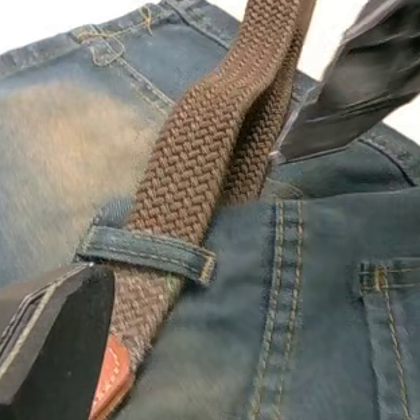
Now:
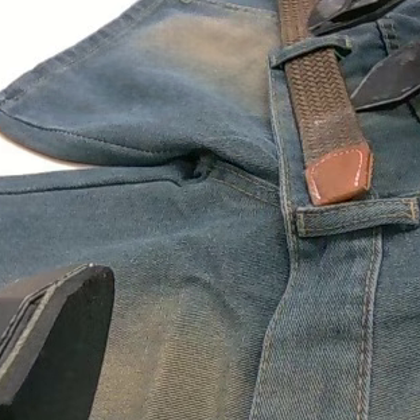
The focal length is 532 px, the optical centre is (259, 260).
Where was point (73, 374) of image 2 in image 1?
on the gripper
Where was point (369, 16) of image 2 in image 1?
moved
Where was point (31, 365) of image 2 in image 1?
on the gripper
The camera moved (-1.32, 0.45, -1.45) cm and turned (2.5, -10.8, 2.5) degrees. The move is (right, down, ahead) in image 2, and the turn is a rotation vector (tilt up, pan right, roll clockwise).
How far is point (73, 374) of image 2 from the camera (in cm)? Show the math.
Same point in image 1: it moves with the camera, so can't triangulate
Estimated depth: about 7.9 cm
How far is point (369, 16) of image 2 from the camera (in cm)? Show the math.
Same point in image 1: it moved, so can't triangulate
Estimated depth: about 22.2 cm
